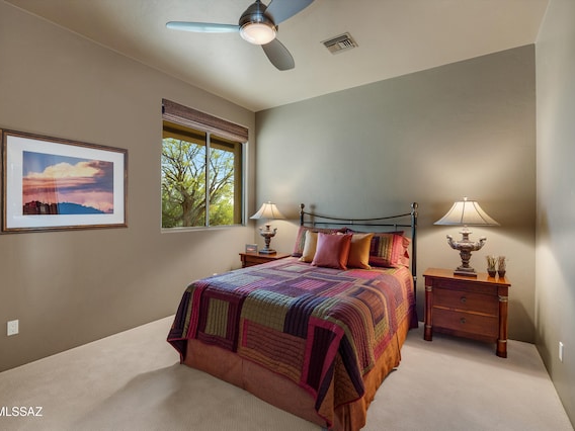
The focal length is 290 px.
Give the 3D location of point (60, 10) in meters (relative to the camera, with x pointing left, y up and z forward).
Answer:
(1.86, 1.68, 2.35)

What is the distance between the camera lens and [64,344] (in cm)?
260

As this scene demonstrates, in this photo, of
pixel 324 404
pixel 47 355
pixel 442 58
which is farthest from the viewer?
pixel 442 58

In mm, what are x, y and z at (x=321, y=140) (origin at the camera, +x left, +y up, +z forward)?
(-477, 1071, 4167)

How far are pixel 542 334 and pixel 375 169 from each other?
227 cm

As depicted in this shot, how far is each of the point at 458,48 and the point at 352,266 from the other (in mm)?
2426

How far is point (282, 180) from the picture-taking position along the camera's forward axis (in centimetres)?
455

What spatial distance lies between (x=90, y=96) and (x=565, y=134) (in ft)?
12.8

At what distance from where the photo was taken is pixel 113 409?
1849 millimetres

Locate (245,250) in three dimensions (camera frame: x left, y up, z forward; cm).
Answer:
(66, -55, 457)

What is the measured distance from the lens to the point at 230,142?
15.0ft

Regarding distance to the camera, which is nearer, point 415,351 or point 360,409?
point 360,409

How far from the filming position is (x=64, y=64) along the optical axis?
259 centimetres

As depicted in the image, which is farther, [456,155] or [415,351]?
[456,155]

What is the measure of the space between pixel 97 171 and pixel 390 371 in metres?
3.21

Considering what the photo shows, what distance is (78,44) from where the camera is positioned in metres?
2.67

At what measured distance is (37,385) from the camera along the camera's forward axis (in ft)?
6.81

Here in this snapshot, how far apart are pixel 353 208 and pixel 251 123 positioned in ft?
7.28

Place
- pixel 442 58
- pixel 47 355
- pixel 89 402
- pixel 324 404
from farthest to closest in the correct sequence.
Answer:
1. pixel 442 58
2. pixel 47 355
3. pixel 89 402
4. pixel 324 404

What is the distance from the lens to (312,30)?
8.69ft

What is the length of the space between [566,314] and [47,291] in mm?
3925

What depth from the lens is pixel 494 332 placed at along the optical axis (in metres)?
2.64
